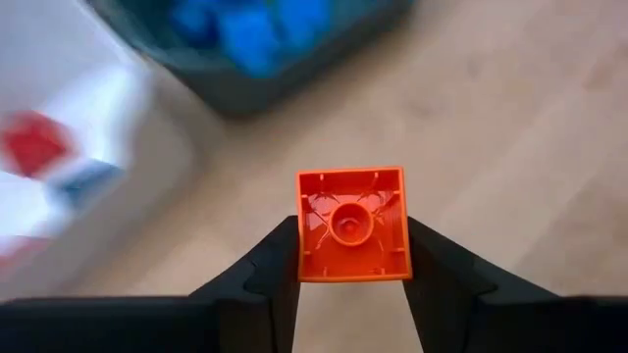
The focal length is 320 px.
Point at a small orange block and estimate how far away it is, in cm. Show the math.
Position in the image: (354, 250)
Endpoints: (299, 227), (406, 223)
Size in the image = sqrt((406 - 299)^2 + (227 - 223)^2) = 107 px
Actual size: about 3.1 cm
Depth = focal length * actual size / size in the image = 320 * 3.1 / 107 = 9.3 cm
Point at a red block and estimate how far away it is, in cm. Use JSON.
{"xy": [33, 140], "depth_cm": 21.6}
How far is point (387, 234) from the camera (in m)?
0.09
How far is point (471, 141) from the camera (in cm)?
19.8
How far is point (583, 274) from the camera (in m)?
0.17
